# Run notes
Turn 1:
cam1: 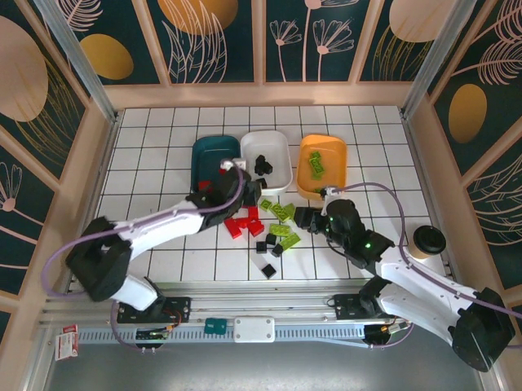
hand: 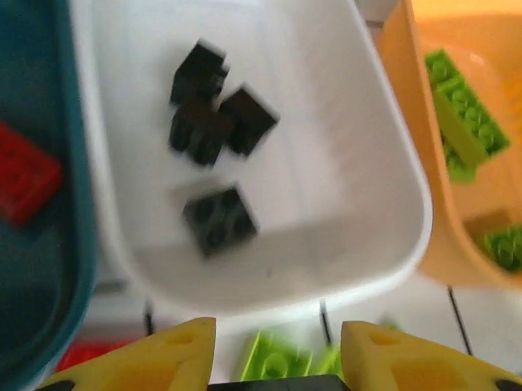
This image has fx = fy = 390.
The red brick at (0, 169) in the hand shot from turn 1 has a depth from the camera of 18.8 cm.
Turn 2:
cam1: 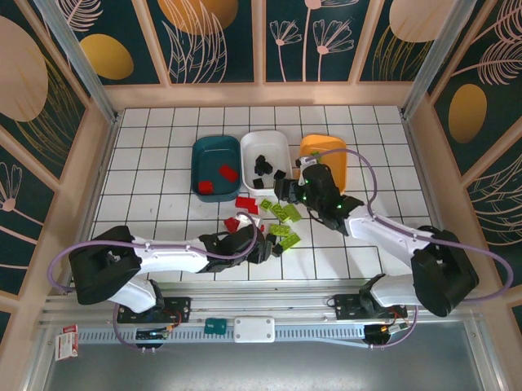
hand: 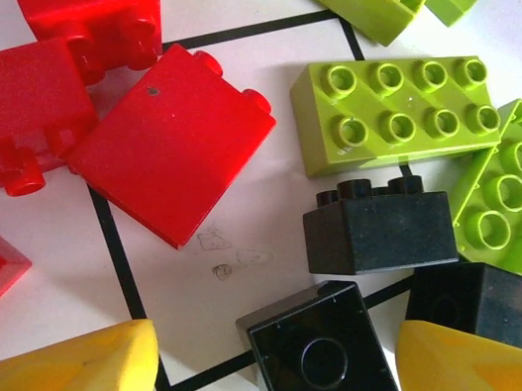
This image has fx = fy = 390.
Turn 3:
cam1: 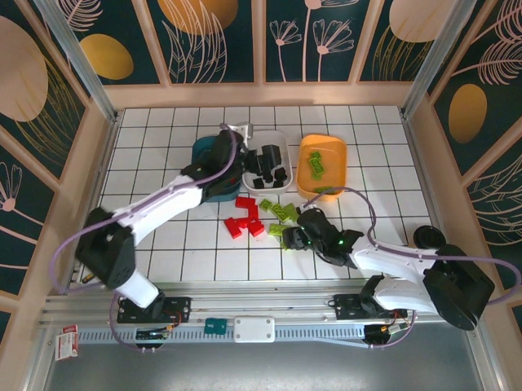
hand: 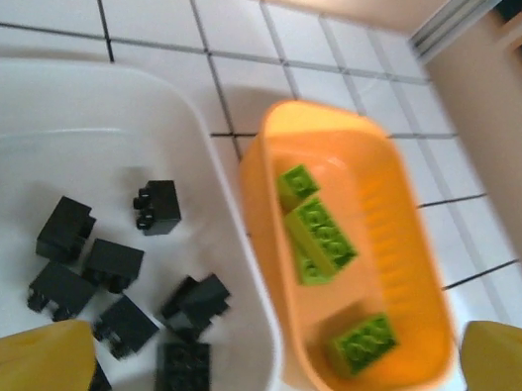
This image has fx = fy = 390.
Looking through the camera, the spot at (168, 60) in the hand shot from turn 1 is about 26.2 cm away.
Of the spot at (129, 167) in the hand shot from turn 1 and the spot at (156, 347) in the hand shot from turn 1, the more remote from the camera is the spot at (129, 167) in the hand shot from turn 1.
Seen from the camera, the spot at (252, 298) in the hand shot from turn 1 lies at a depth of 22.2 cm.
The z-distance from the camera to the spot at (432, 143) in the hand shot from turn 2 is 12.1 cm.
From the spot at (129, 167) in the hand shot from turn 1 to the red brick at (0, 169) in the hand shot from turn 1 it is 6.2 cm.
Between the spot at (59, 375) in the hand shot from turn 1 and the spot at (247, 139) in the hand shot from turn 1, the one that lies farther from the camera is the spot at (247, 139) in the hand shot from turn 1.
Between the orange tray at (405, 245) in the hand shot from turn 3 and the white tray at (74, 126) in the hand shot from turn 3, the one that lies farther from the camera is the orange tray.
